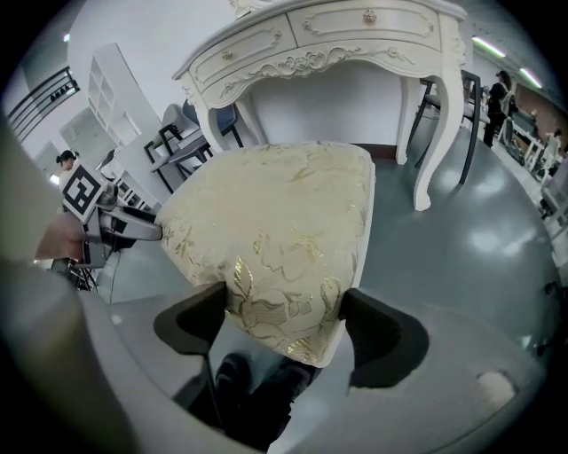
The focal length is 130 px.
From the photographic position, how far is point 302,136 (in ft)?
2.670

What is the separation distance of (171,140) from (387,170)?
1497mm

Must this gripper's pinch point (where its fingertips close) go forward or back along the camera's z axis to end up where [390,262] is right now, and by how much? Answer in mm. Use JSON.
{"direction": "forward", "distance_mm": 320}

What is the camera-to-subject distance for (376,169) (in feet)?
2.279

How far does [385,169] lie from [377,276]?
642mm

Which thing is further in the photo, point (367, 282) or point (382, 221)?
point (382, 221)

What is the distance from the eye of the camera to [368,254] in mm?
475

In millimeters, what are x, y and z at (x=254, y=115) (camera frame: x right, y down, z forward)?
(-197, -693, 719)

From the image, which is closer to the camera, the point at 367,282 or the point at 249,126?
the point at 367,282

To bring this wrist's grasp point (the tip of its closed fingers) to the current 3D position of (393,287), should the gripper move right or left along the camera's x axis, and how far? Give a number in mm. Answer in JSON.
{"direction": "right", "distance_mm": 396}

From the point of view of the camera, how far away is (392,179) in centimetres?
62.2

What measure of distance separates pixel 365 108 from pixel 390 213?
0.589 meters

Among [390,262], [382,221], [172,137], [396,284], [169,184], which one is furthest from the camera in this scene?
[169,184]

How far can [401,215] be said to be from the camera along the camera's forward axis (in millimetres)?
503

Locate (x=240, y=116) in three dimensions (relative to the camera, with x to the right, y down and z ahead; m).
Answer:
(-0.280, -0.679, 0.701)

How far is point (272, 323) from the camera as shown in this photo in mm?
71

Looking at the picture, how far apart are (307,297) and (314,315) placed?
0.012m

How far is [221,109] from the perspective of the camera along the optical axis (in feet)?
2.093

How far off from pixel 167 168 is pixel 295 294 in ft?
5.431

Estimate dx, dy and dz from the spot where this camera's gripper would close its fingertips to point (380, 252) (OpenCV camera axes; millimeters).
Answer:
(385, 63, 355)

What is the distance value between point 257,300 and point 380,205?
70.1 centimetres

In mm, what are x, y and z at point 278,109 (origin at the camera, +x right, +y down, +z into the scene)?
(-41, -708, 689)

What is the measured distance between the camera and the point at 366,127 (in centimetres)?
62.4

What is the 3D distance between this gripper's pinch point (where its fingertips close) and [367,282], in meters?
0.471

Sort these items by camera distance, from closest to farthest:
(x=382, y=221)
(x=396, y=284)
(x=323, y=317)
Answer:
(x=323, y=317)
(x=396, y=284)
(x=382, y=221)

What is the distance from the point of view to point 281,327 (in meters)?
0.069
